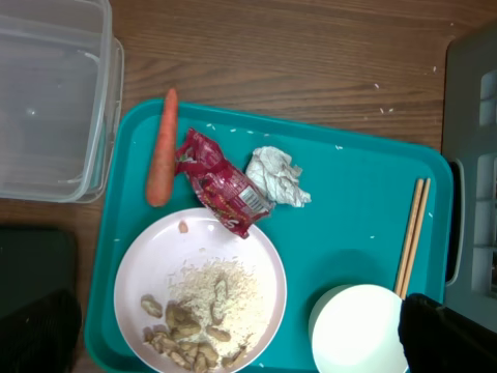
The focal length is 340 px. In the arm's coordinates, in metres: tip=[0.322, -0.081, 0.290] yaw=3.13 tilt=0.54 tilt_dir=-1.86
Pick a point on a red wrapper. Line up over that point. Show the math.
Red wrapper: pixel (227, 192)
Spot straight below the gripper: (197, 232)
Offset right in the picture ≈ 0.030 m
Offset up in the picture ≈ 0.046 m
Picture right, in the arm's axes = (cos(yaw), sin(yaw)) = (cos(3.13), sin(3.13)) = (-1.000, 0.012)
Picture up, in the arm's axes = (-sin(yaw), cos(yaw)) = (-0.012, -1.000)
Move = offset right · picture right + offset up · picture up = 0.030 · (-1.000, 0.012) + 0.046 · (-0.012, -1.000) = (-0.031, -0.046) m
Goal = tip + move = (0.322, -0.081) + (-0.031, -0.046) = (0.291, -0.127) m
Length of the move = √((-0.031)² + (-0.046)²) = 0.055 m
Lined up already (within 0.02 m)? 0.055 ≥ 0.02, so no
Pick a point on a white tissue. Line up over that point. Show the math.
White tissue: pixel (271, 172)
Spot straight below the gripper: (197, 232)
Offset right in the picture ≈ 0.076 m
Offset up in the picture ≈ 0.068 m
Picture right, in the arm's axes = (cos(yaw), sin(yaw)) = (cos(3.13), sin(3.13)) = (-1.000, 0.012)
Picture up, in the arm's axes = (-sin(yaw), cos(yaw)) = (-0.012, -1.000)
Move = offset right · picture right + offset up · picture up = 0.076 · (-1.000, 0.012) + 0.068 · (-0.012, -1.000) = (-0.077, -0.067) m
Goal = tip + move = (0.322, -0.081) + (-0.077, -0.067) = (0.245, -0.148) m
Length of the move = √((-0.077)² + (-0.067)²) = 0.102 m
Lined up already (within 0.02 m)? 0.102 ≥ 0.02, so no
